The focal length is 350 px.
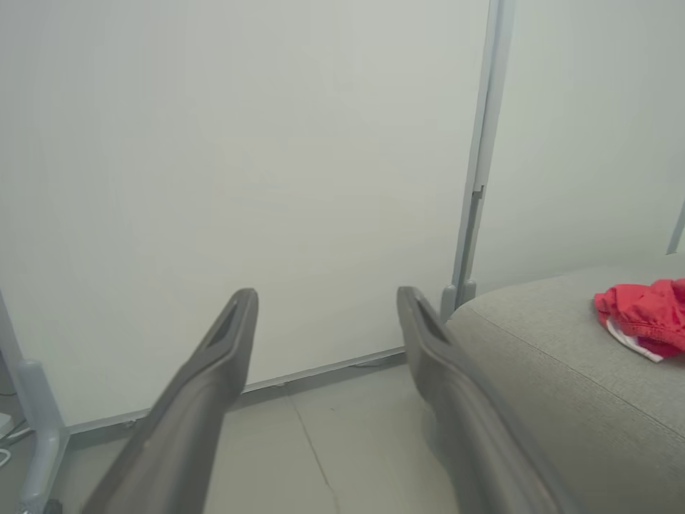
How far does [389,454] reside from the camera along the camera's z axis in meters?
0.71

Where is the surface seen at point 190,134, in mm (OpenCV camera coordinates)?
(-255, -206, 583)

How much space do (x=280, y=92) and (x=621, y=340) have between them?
651 millimetres

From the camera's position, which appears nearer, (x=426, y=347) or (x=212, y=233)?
(x=426, y=347)

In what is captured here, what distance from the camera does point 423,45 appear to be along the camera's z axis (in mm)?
714

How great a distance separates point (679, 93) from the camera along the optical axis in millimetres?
1120

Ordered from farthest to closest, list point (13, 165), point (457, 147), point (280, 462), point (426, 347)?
point (457, 147) > point (280, 462) > point (13, 165) > point (426, 347)

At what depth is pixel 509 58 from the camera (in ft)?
2.66

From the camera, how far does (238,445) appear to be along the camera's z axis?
0.72 meters

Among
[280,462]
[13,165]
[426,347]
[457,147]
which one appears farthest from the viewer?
[457,147]

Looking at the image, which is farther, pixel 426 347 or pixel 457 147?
pixel 457 147

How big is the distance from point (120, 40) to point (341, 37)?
0.36 meters

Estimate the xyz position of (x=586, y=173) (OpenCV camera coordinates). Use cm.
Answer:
(73.3, -25.0, 105.0)

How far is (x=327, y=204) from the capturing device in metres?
0.73

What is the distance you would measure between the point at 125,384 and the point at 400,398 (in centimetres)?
62.6

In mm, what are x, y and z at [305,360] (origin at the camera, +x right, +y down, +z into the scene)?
(-90, 251, 830)

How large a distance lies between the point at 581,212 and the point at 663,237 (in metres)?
0.62

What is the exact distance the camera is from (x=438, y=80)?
75.3cm

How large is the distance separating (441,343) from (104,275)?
2.210 ft

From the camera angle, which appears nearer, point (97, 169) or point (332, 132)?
point (97, 169)

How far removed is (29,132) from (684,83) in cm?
174.1

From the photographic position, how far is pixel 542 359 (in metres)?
0.48

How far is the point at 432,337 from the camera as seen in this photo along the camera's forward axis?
0.275 feet
